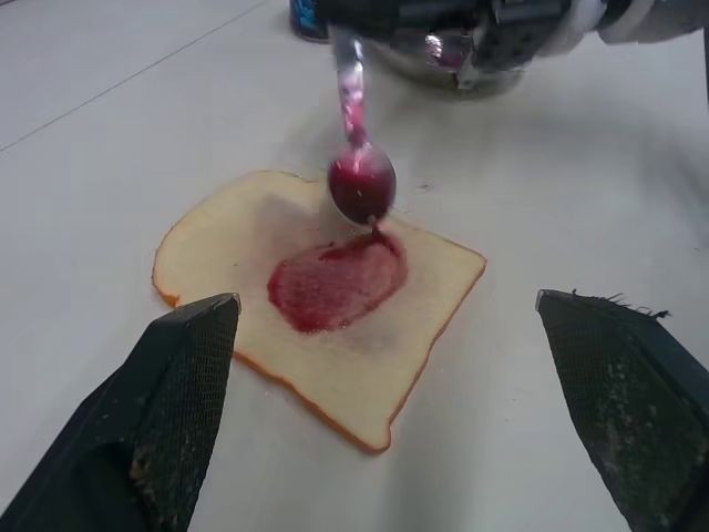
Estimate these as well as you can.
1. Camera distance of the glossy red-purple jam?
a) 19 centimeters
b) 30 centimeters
a
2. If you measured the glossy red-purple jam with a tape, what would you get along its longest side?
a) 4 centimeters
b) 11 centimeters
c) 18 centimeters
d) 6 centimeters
d
